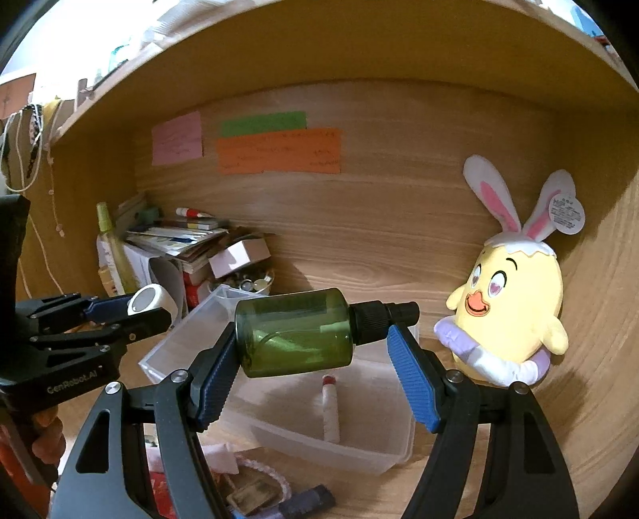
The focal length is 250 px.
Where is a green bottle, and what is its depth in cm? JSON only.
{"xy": [302, 332], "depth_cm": 10.4}
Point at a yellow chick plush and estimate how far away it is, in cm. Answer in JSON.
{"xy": [507, 305], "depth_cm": 19.1}
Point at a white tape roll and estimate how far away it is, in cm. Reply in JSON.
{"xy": [151, 296], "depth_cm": 16.6}
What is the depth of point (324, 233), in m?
0.371
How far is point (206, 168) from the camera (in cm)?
38.0
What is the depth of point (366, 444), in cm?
19.6
